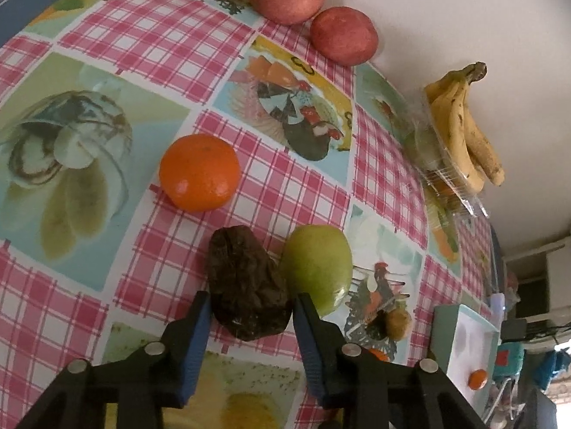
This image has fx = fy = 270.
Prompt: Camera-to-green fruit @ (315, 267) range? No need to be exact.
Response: About 12 centimetres from the camera.

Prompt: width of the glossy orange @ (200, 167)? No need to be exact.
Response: 4 centimetres, roughly.

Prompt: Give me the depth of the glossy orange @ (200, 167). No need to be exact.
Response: Roughly 11 centimetres from the viewpoint.

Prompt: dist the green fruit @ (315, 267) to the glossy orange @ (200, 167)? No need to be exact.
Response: Straight line: 7 centimetres.

